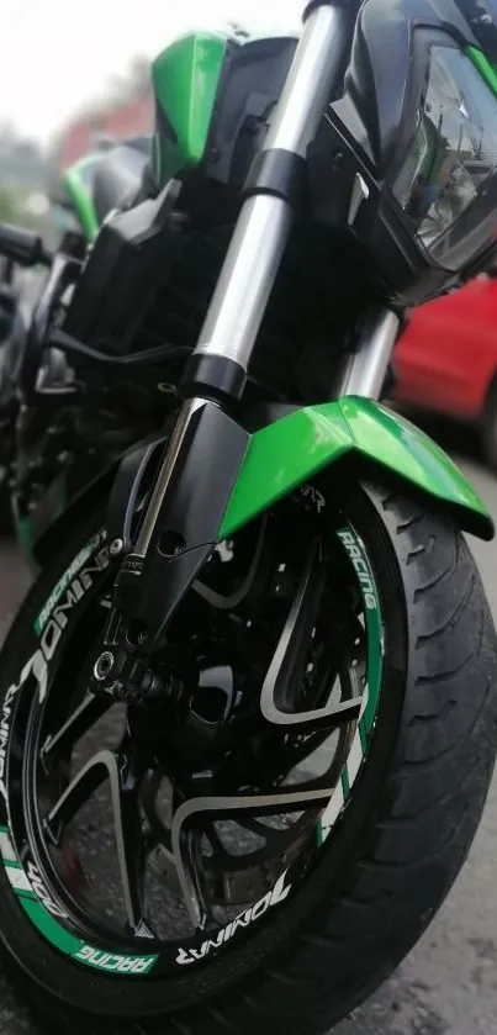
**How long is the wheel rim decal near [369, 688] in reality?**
0.8 ft

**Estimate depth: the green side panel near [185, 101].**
5.4 ft

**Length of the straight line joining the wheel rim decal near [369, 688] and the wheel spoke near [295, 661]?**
0.5 ft

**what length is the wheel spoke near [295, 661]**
0.6 ft

